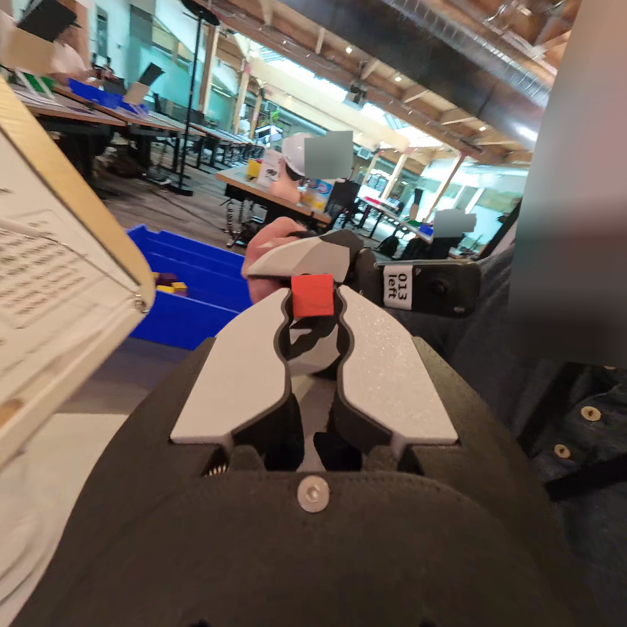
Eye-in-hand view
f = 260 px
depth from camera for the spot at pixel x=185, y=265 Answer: Approx. 53.6 centimeters
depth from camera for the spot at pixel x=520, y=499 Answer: Approx. 5.2 centimeters
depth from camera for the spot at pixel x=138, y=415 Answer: Approx. 6.7 centimeters
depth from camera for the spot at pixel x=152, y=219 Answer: Approx. 259.1 centimeters
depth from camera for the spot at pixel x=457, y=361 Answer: Approx. 36.0 centimeters
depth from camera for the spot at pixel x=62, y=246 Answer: Approx. 18.2 centimeters
